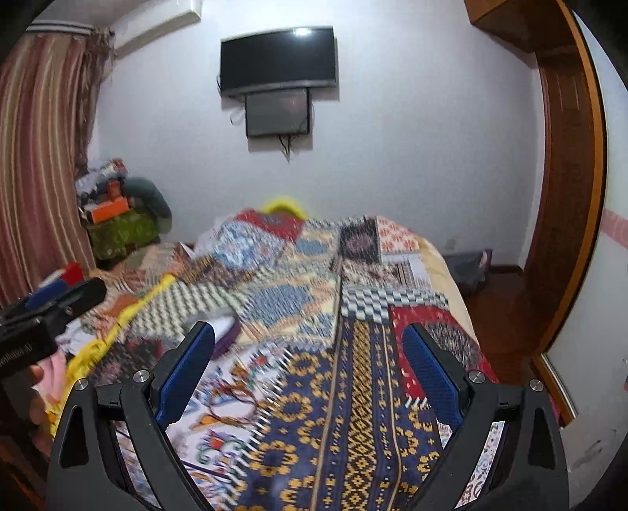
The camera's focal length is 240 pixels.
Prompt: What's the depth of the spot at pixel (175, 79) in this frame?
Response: 1.19 m

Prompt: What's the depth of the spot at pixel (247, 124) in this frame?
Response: 1.29 m

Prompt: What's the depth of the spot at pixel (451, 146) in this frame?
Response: 1.27 m

